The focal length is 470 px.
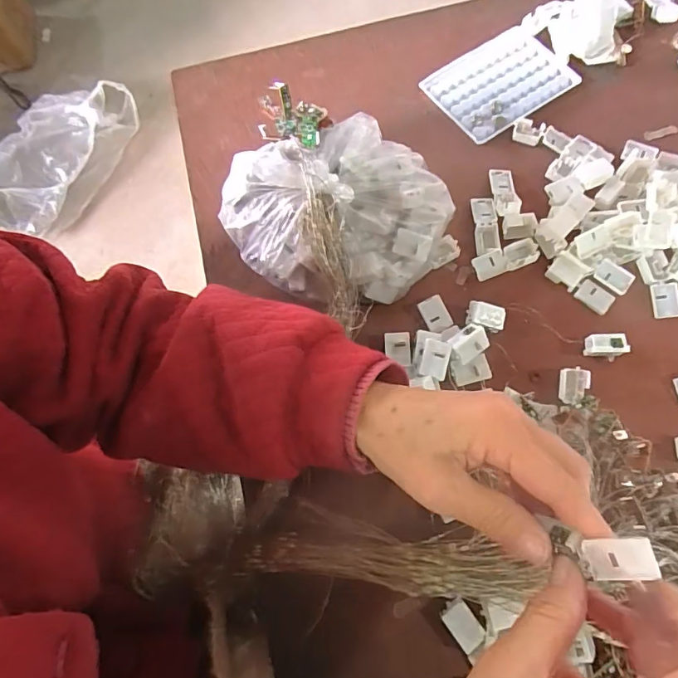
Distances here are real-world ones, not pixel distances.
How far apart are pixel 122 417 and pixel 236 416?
8.4cm

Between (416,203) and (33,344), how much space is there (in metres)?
0.259

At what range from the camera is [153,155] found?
137.6 cm

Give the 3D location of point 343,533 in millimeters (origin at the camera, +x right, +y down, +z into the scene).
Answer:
(4, 119, 300)

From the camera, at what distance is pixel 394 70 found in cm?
46.0

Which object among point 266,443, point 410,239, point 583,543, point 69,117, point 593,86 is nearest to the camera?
point 583,543

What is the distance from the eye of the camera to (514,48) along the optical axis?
1.473 ft

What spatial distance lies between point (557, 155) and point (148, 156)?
1293 millimetres

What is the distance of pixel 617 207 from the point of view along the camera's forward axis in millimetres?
373

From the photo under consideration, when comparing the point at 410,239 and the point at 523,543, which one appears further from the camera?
the point at 410,239

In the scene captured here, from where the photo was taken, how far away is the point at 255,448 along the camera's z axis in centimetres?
27.7

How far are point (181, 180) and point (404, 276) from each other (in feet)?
3.700

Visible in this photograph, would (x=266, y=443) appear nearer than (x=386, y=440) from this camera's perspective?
No

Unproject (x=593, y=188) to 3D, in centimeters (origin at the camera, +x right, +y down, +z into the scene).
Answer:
(21.5, -12.7, 37.8)

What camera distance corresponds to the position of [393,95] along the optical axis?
454mm

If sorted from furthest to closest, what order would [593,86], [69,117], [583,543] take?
[69,117] > [593,86] > [583,543]

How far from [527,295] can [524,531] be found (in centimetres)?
21.1

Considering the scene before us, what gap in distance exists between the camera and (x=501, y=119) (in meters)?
0.425

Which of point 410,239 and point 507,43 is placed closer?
point 410,239

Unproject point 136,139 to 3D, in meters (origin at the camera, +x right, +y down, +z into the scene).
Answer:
(-0.600, -0.600, 1.424)

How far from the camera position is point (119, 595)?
39.2 cm

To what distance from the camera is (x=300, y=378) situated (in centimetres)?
26.5

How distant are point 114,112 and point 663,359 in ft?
5.057
